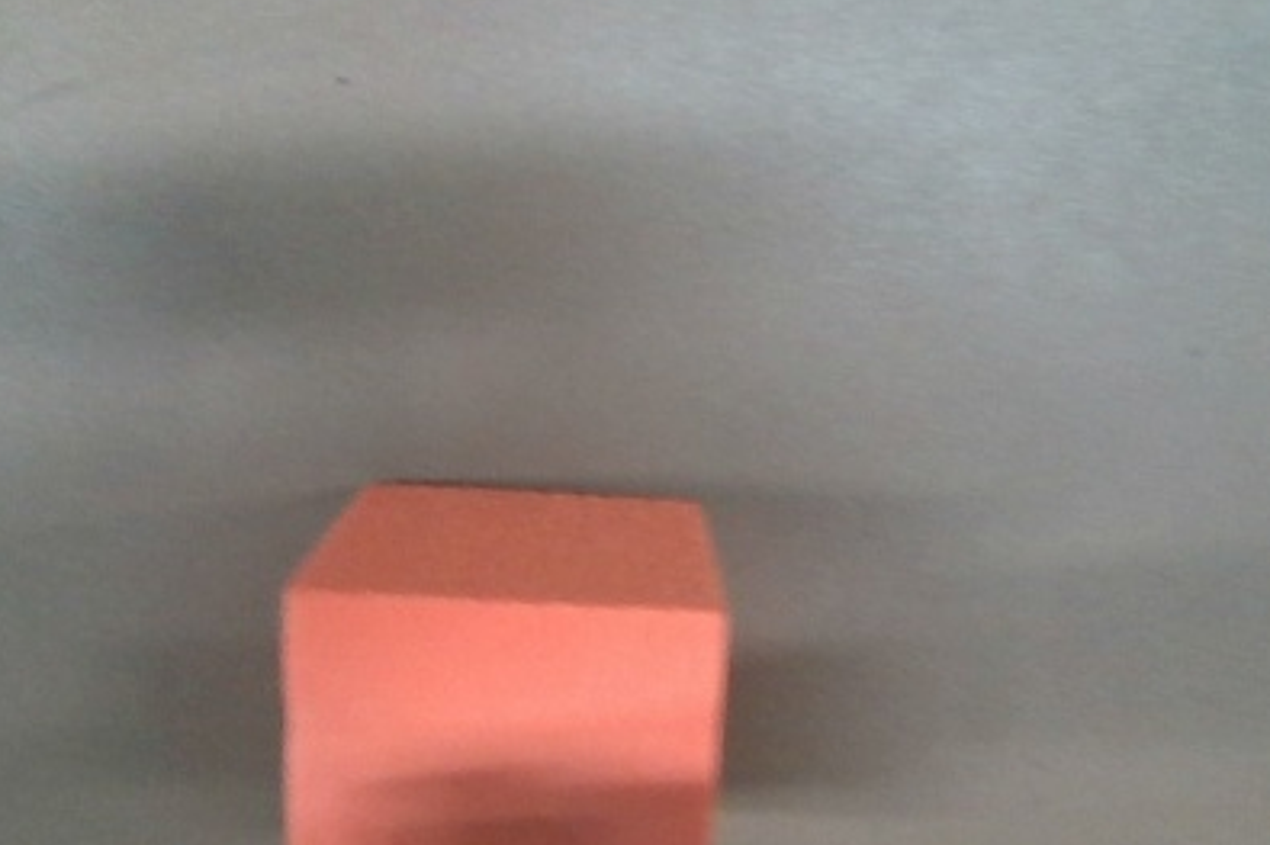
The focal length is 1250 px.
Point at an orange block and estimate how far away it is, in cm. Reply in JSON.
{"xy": [503, 653], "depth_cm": 17.1}
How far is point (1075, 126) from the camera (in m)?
0.203
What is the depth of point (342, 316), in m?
0.217
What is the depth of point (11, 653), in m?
0.235
